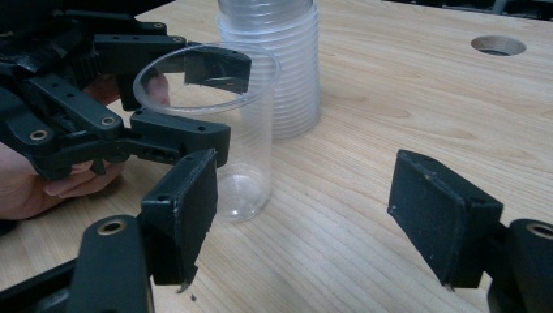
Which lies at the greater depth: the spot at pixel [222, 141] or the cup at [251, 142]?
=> the cup at [251, 142]
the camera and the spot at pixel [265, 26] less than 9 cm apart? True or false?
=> false
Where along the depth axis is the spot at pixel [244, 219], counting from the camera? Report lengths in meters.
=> 0.185 m
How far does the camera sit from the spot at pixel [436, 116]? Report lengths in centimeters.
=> 23.7 cm
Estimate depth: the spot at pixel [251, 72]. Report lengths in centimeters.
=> 16.8 cm
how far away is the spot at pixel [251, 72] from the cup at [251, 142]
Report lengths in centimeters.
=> 4.8 cm
